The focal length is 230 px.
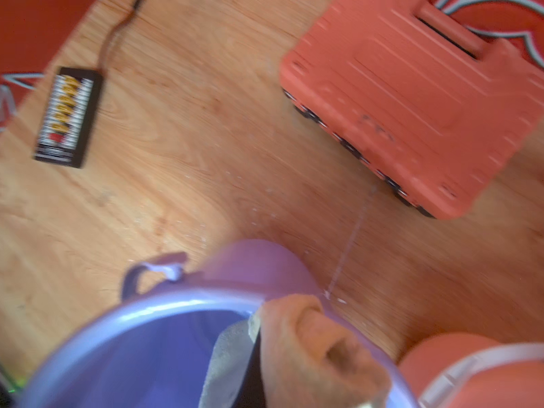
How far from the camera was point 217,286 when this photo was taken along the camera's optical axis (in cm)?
11.8

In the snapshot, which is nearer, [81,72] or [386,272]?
[386,272]

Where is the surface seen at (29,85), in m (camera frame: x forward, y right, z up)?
(0.404, -0.414, 0.189)

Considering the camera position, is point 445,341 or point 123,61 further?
point 123,61

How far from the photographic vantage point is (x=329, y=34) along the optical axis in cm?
27.2

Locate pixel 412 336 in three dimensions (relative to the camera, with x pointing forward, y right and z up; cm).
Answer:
(27.5, 17.2, -15.0)

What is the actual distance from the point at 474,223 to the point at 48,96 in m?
0.67

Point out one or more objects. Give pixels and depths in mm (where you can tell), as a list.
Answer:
- bunched cloth (313, 347)
- orange tool case (420, 105): 248 mm

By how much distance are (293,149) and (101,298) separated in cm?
33.8

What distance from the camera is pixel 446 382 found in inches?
6.92

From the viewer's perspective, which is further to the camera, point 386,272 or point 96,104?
point 96,104

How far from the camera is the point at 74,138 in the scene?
0.36 meters

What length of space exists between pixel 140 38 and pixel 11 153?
10.89 inches

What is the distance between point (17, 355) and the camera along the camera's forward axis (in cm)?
34.7

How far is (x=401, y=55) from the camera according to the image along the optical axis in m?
0.26

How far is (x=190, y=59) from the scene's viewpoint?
36.3 cm

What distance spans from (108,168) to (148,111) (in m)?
0.10

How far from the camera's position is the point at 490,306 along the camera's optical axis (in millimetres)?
266
